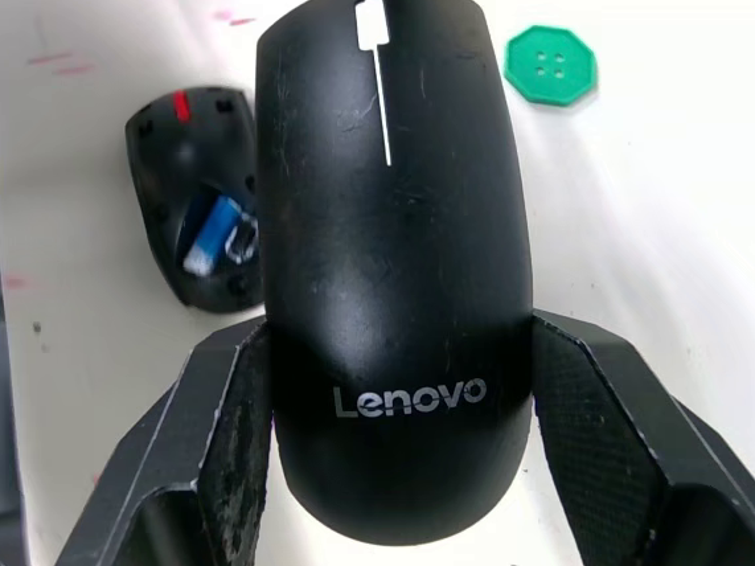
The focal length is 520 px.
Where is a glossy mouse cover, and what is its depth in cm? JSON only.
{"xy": [396, 266], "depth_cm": 8.5}
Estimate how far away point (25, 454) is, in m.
0.205
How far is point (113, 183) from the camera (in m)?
0.240
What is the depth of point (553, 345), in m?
0.083
